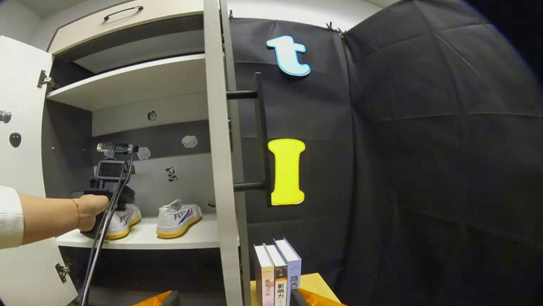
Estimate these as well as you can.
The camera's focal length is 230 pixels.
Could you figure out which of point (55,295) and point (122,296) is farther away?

point (122,296)

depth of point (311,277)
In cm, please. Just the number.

78

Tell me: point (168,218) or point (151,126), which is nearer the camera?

point (168,218)

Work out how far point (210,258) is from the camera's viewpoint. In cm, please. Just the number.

65

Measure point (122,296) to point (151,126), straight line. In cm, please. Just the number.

60

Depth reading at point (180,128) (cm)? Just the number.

68

